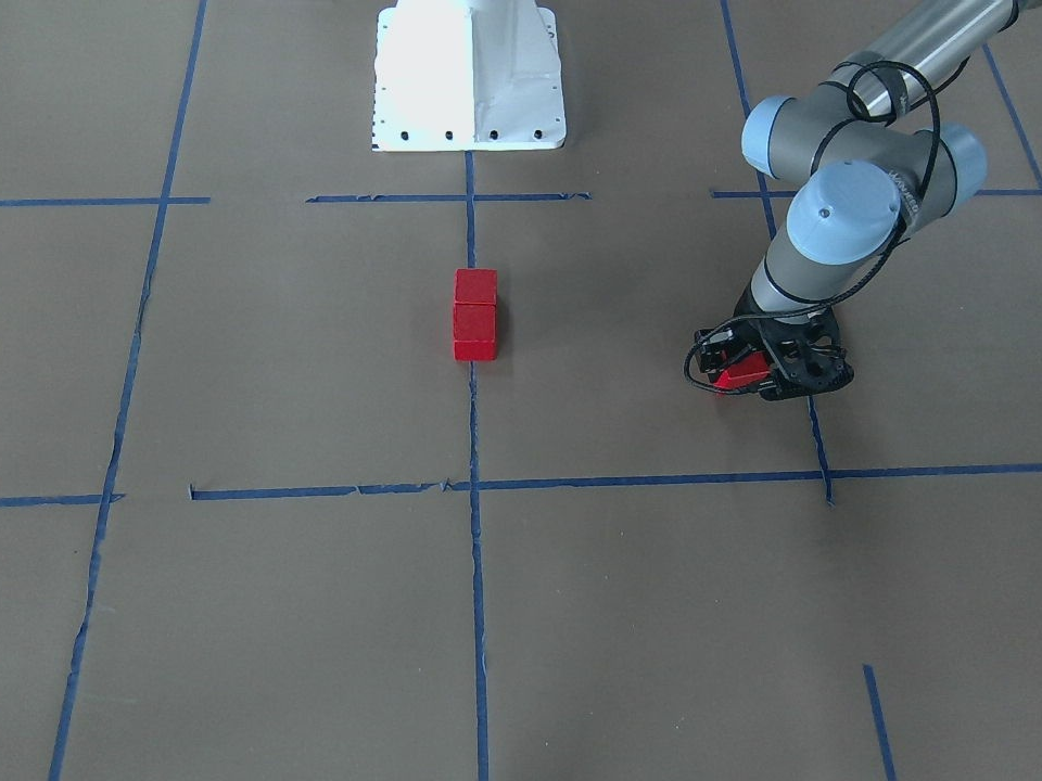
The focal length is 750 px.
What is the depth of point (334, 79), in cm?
107.2
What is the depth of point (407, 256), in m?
0.955
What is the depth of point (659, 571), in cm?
80.5
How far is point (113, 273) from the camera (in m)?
0.924
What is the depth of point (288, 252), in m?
0.955
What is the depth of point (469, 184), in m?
1.005
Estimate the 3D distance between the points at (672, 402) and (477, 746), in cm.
43.0
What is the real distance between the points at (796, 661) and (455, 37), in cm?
83.1
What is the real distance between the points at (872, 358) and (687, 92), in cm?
46.8
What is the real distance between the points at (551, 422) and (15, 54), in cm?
93.6
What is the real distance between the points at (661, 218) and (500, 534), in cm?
47.9
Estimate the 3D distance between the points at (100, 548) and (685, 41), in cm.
103.6
